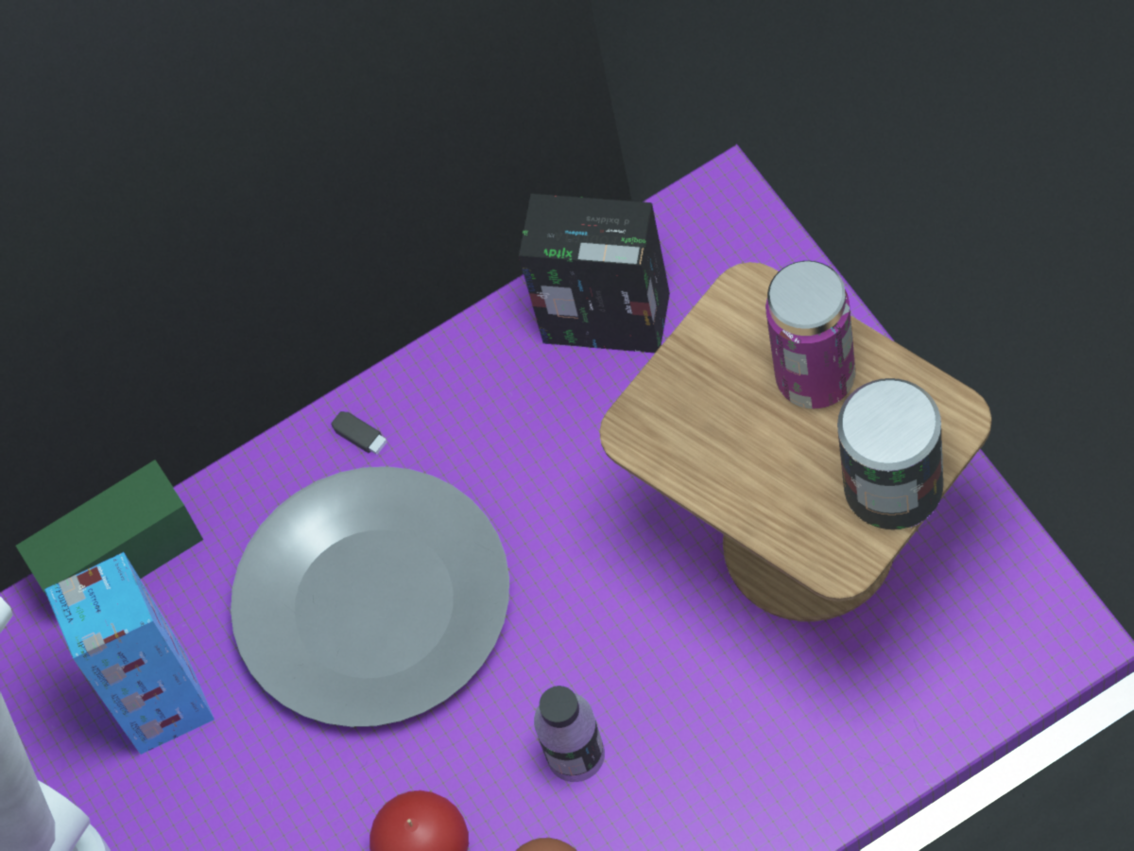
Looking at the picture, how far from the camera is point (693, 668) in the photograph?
2479mm

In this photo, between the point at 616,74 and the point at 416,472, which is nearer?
the point at 416,472

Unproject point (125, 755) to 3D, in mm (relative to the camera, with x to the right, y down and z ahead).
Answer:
(-361, 270, 2507)

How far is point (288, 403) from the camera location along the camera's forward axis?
319.8 cm

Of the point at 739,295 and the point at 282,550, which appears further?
the point at 282,550

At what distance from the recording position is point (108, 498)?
2538 millimetres

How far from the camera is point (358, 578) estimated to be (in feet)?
8.362

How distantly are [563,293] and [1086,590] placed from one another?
49.1 cm

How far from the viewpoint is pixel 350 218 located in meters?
2.997

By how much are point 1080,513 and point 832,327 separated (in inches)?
50.26

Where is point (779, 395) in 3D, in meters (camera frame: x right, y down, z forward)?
(0.162, -0.023, 2.337)

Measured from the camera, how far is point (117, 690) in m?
2.396

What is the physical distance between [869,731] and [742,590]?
6.24 inches

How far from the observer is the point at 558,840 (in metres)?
2.377

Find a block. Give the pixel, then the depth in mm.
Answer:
(114, 529), 2524 mm

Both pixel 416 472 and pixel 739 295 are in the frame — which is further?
pixel 416 472

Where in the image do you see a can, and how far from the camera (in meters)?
(891, 453), 2.181 meters

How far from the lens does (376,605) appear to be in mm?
2535

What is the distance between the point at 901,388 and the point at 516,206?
3.312 feet
